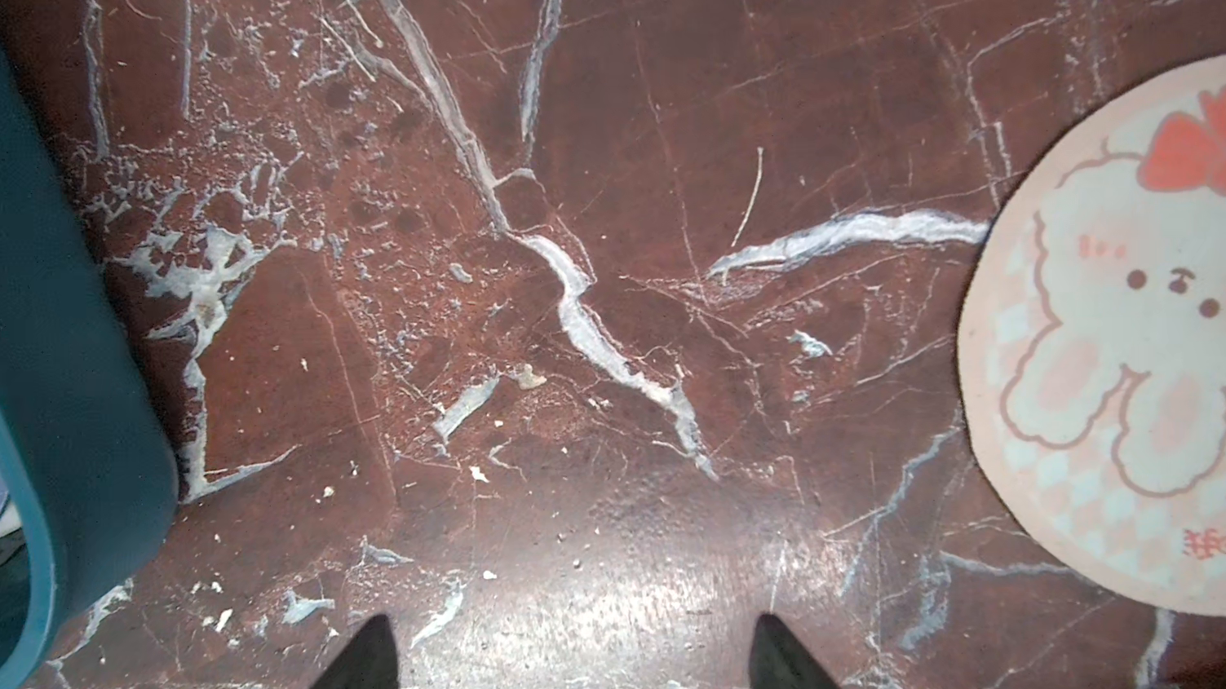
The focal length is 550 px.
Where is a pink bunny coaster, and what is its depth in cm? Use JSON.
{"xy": [1161, 332], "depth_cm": 18.9}
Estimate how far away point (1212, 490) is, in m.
0.192
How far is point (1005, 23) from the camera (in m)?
0.185
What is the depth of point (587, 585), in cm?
22.3
